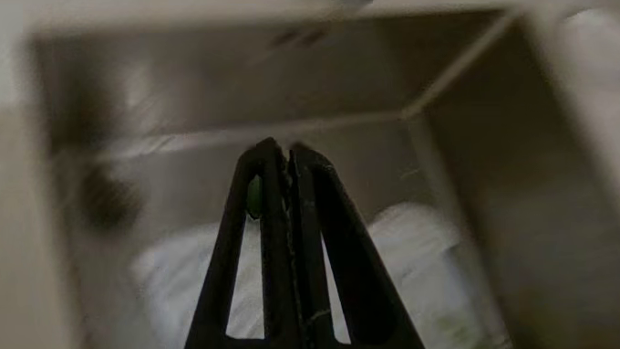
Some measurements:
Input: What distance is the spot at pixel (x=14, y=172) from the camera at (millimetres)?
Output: roughly 361 mm
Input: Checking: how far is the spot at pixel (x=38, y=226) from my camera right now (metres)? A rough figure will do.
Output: roughly 0.35 m
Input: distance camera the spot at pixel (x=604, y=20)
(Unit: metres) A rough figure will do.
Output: roughly 0.65 m
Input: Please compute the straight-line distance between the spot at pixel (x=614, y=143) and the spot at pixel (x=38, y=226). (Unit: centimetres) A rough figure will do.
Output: roughly 53 cm
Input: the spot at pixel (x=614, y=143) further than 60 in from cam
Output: no
